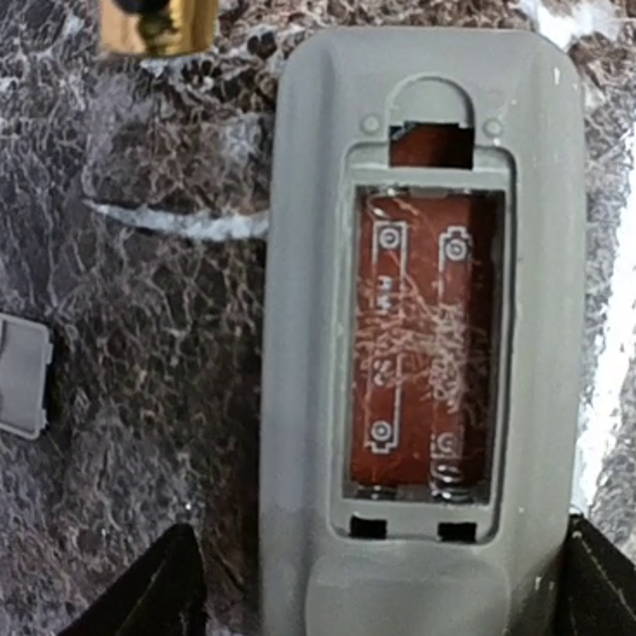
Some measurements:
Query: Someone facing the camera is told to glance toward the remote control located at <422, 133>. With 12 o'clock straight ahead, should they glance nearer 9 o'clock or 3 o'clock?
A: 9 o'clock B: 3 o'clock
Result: A
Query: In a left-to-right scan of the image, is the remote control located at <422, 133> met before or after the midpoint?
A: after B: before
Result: A
